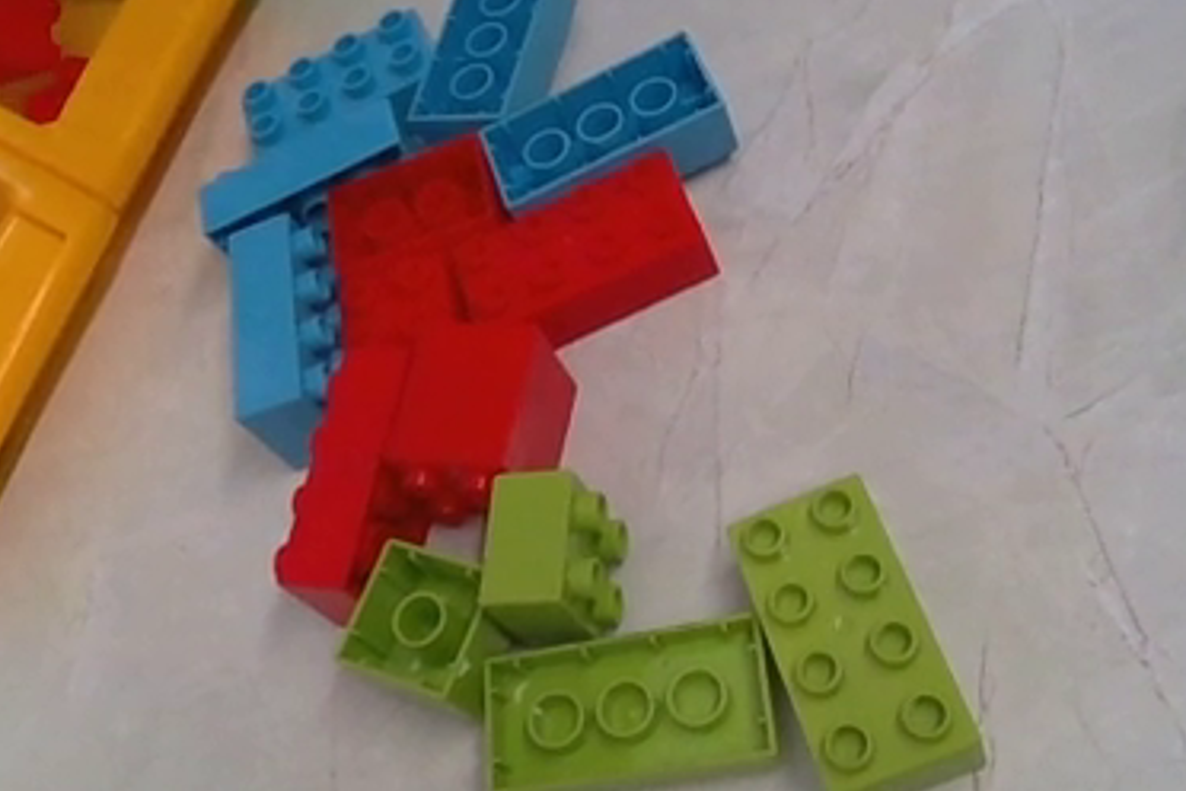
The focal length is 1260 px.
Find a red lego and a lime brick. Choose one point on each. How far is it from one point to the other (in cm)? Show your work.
Red lego: pixel (600, 253), depth ≈ 32.3 cm
Lime brick: pixel (862, 665), depth ≈ 25.2 cm
Gap in the image plane ≈ 10.6 cm
Depth gap = 32.3 - 25.2 = 7.1 cm
Straight-line distance = √(gap in the image plane² + depth gap²) = √(10.6² + 7.1²) = 12.8 cm
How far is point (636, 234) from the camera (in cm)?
32.2
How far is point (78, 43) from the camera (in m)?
0.474
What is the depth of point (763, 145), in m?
0.347
